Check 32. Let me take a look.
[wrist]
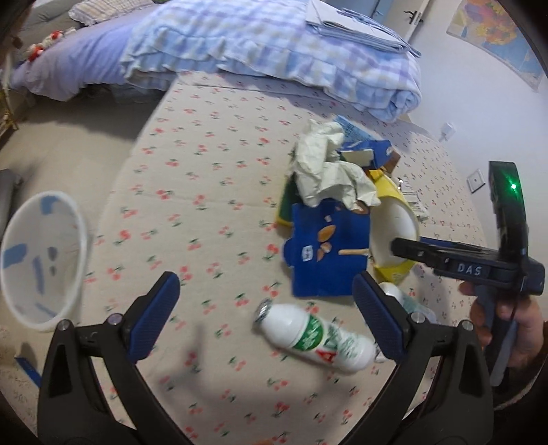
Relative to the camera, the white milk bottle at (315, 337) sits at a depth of 139 mm.
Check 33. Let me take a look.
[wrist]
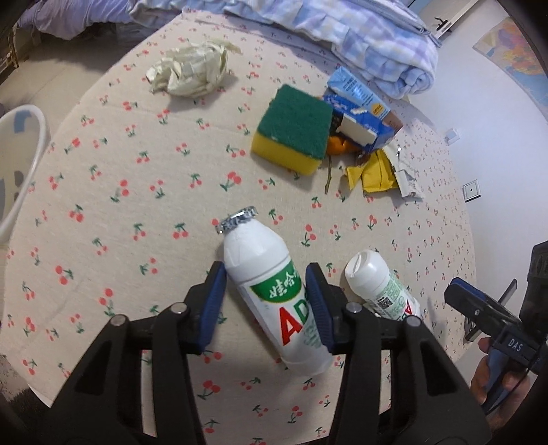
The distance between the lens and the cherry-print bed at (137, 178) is 136 mm.
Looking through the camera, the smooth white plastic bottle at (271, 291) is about 104 mm away.
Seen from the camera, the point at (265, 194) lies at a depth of 171 mm.
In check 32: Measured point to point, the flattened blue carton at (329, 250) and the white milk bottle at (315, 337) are 78 mm apart.
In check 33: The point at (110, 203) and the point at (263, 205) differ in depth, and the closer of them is the point at (110, 203).
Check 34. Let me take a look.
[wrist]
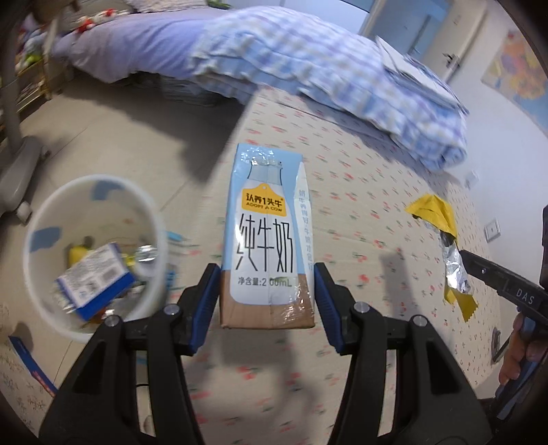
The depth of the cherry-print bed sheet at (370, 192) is 297 mm.
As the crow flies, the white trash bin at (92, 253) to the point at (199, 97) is 822 mm.
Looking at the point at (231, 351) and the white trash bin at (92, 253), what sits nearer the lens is the point at (231, 351).
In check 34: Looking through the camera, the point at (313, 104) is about 376 mm away.
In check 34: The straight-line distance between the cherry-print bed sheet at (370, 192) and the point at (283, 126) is 173 mm.
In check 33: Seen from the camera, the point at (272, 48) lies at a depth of 266 mm.
